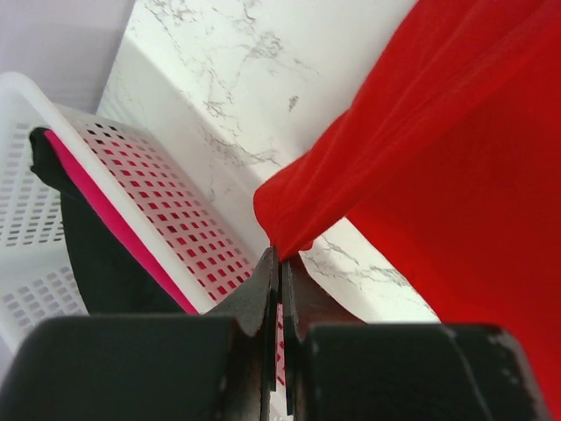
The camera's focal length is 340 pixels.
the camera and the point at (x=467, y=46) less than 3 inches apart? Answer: no
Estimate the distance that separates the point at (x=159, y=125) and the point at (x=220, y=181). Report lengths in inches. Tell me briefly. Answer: About 3.2 inches, straight-line.
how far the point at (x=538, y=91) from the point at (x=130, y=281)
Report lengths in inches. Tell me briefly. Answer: I get 12.8 inches.
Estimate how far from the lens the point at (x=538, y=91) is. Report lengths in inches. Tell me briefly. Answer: I'd estimate 6.9 inches.
